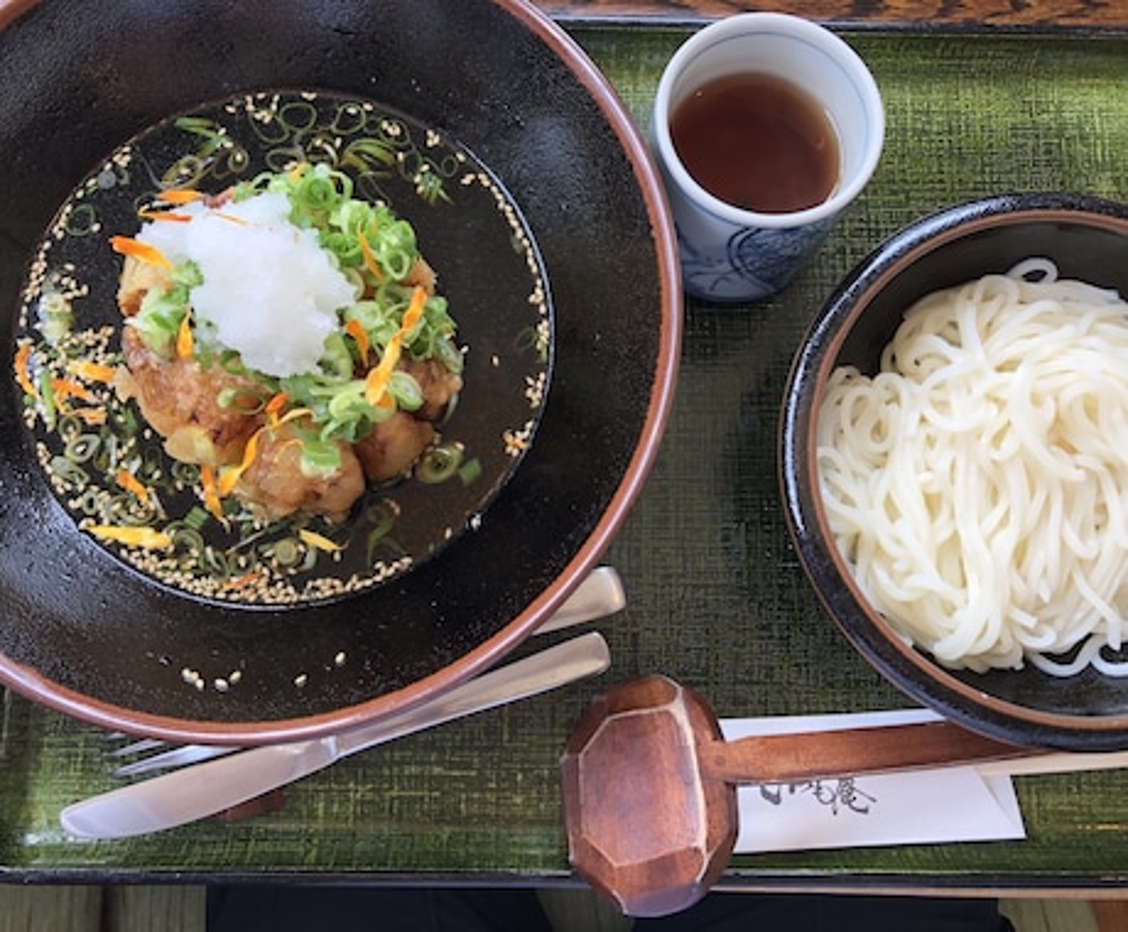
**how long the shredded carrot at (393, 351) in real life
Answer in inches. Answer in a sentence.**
End to end, the shredded carrot at (393, 351) spans about 1.6 inches.

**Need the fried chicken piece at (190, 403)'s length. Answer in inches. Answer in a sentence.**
The real-world length of the fried chicken piece at (190, 403) comes to approximately 2.0 inches.

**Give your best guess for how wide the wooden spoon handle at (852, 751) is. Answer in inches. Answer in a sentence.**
A grasp on the wooden spoon handle at (852, 751) requires a jaw opening of about 0.6 inches.

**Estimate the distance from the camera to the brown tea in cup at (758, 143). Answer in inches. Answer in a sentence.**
The estimated depth of the brown tea in cup at (758, 143) from the camera is 25.9 inches.

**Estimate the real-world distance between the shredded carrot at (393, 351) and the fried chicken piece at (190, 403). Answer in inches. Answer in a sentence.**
The straight-line distance between the shredded carrot at (393, 351) and the fried chicken piece at (190, 403) is 2.9 inches.

